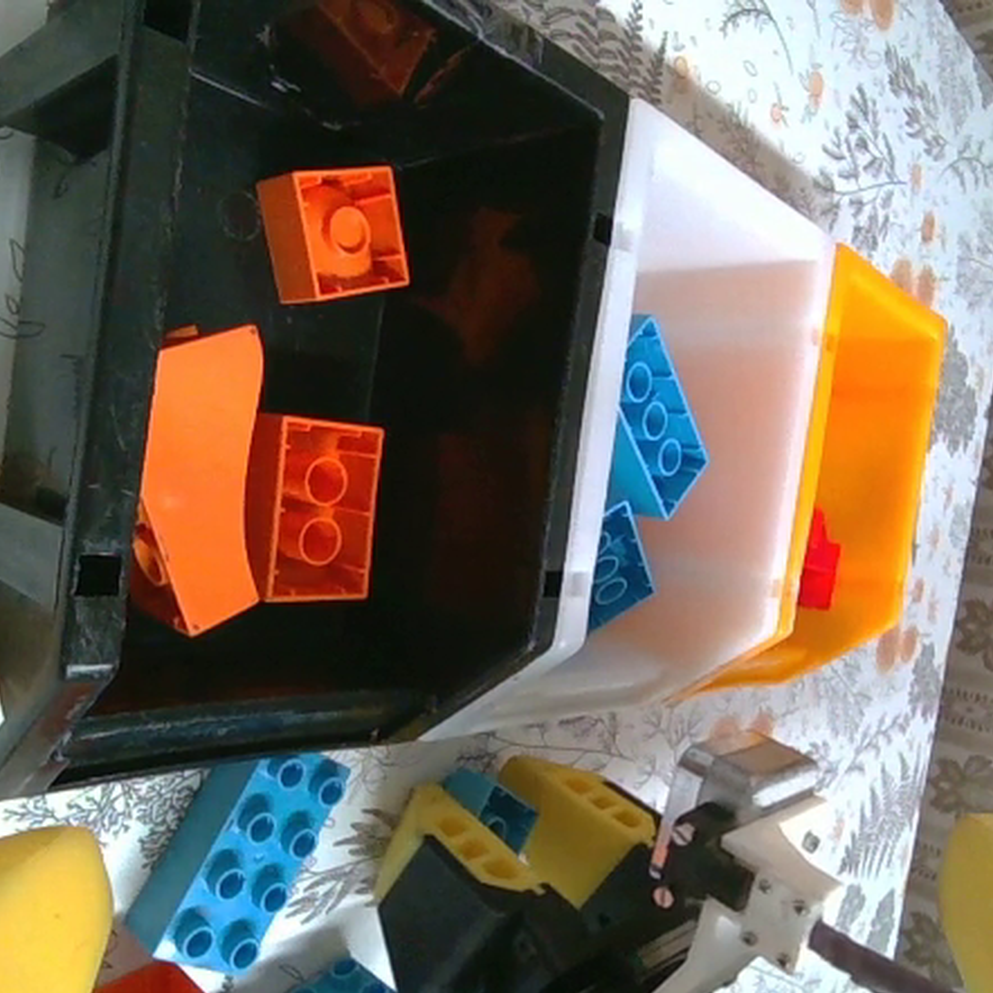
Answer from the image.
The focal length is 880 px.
Prompt: Turn this photo upside down. Is the studs-up orange brick seen at 331,223 then to the right or left of the gripper?
Response: Right

Prompt: The yellow bin seen at 881,365 would linger in the frame longest under a pan in which direction, right or left?
Response: Right

Prompt: If the gripper swept sideways toward the studs-up orange brick seen at 331,223, which of its sides, right or left, would the gripper reach last, as seen from the camera?
Response: Left

Prompt: If this image were displayed normally, would the part of the black bin seen at 162,106 show up on the right or left half?
Response: Left

Prompt: Which half of a mirrored copy of this photo contains the part of the black bin seen at 162,106, left or right?
Response: Right

